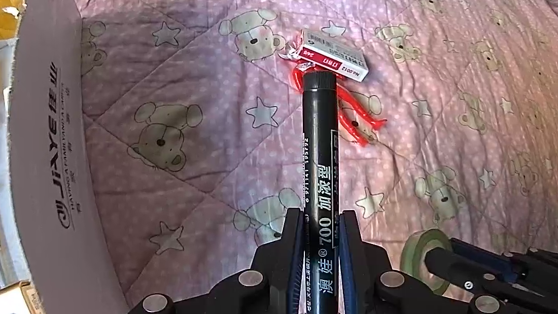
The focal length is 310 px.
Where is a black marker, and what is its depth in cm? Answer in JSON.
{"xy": [320, 190], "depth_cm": 11.5}
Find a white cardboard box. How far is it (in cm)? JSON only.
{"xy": [51, 117], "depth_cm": 13.8}
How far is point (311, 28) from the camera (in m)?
0.320
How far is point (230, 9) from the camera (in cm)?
29.3
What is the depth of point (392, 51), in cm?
35.1
